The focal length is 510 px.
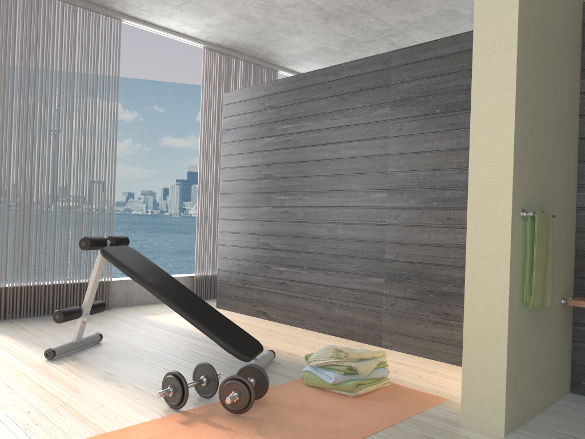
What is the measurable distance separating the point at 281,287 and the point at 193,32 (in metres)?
2.75

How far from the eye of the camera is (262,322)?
4398 millimetres

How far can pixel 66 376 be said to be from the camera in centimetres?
275

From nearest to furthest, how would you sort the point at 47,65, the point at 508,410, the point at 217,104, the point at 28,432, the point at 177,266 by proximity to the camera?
the point at 28,432
the point at 508,410
the point at 47,65
the point at 217,104
the point at 177,266

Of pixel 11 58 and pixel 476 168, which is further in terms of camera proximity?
pixel 11 58

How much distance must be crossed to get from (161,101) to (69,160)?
30309mm

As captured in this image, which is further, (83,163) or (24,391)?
(83,163)

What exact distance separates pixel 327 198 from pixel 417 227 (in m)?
0.85

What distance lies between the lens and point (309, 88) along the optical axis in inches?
166

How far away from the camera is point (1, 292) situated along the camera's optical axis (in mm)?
4102

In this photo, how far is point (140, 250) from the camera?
108 ft

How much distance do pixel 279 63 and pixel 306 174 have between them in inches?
92.7

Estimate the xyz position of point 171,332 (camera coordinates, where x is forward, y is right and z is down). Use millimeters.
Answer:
(3900, -930, 868)

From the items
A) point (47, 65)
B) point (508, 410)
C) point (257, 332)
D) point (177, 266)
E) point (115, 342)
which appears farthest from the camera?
point (177, 266)

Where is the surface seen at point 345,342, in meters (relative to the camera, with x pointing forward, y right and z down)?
(3.78, 0.40, 0.91)

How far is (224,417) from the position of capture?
2.25 m

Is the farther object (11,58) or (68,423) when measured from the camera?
(11,58)

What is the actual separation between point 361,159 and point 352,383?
181cm

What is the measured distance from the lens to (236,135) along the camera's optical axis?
490cm

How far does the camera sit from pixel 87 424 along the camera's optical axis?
6.99ft

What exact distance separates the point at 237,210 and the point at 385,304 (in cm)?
185

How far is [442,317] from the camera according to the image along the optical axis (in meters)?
3.32

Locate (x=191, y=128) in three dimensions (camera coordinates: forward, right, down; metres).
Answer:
(33.65, -6.73, -6.05)
